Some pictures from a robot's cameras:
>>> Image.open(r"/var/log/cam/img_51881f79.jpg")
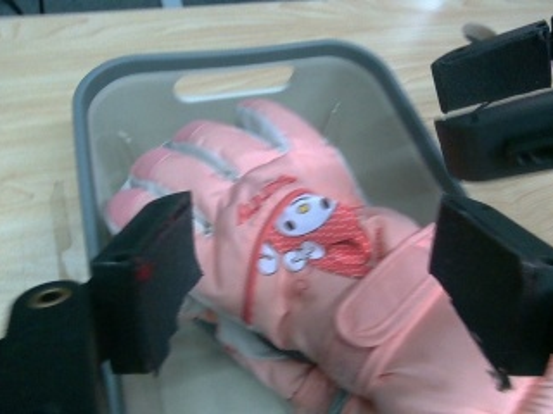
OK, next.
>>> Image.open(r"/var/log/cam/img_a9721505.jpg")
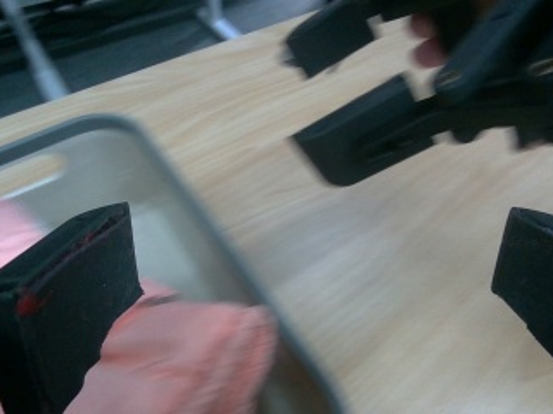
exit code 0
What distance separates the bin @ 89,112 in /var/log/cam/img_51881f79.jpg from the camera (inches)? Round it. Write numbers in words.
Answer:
Eight inches.
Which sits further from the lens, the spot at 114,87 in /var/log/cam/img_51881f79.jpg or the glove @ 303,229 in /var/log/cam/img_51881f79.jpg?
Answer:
The spot at 114,87 in /var/log/cam/img_51881f79.jpg.
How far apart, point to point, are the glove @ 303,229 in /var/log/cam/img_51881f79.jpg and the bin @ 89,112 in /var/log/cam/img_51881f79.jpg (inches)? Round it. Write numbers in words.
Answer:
Six inches.
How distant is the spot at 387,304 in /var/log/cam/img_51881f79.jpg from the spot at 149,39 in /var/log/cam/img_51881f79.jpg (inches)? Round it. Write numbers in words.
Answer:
Thirteen inches.
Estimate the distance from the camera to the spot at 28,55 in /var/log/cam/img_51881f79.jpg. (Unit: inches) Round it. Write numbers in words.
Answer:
Thirteen inches.
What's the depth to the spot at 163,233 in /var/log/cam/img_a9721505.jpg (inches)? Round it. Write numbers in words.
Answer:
Twelve inches.
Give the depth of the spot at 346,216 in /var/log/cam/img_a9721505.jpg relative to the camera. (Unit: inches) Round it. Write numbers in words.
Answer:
Thirteen inches.
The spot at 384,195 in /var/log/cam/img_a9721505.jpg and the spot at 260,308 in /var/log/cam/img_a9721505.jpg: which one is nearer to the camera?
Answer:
The spot at 260,308 in /var/log/cam/img_a9721505.jpg.
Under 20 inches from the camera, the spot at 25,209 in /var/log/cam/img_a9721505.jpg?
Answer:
Yes.
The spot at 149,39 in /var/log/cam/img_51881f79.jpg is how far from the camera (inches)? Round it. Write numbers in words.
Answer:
Fourteen inches.
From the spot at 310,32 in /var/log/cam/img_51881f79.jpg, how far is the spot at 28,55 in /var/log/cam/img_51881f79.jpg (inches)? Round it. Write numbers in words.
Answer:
Eleven inches.
